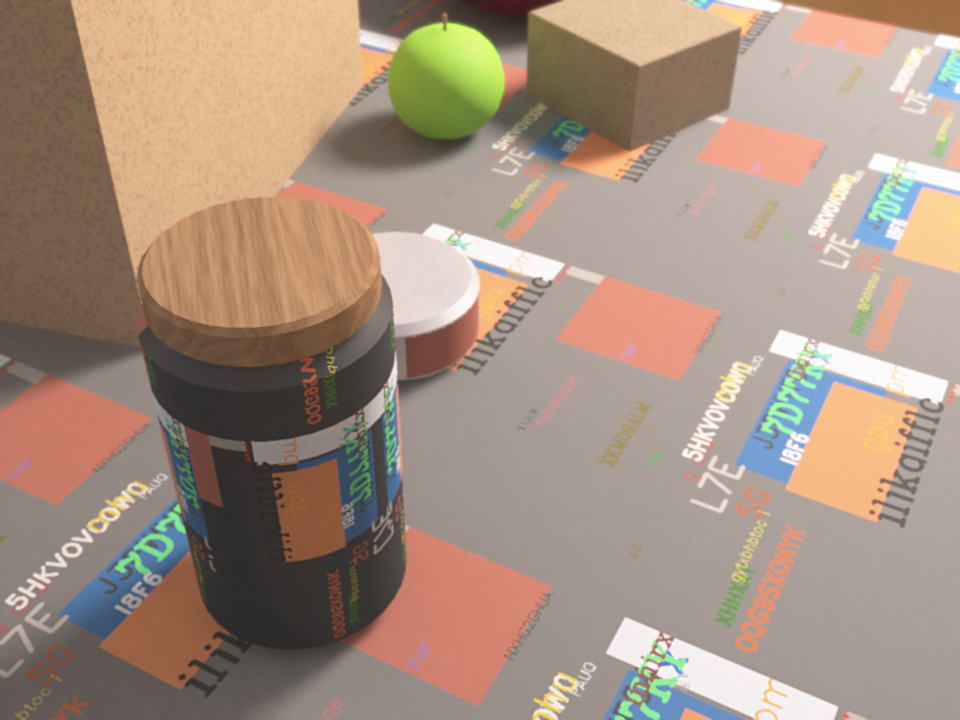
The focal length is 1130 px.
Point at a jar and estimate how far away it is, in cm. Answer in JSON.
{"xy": [279, 415], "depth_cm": 34.5}
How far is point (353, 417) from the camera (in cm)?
36.1
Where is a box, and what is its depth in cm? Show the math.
Pixel: (631, 65)
Edge pixels: (526, 76), (733, 76)
Apparent span = 733 − 526 = 207 px
Physical span ≈ 13.6 cm
Depth = focal length × physical span ÷ apparent span = 1130 × 13.6 ÷ 207 = 74.2 cm
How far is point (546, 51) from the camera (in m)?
0.738
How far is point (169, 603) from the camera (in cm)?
44.3
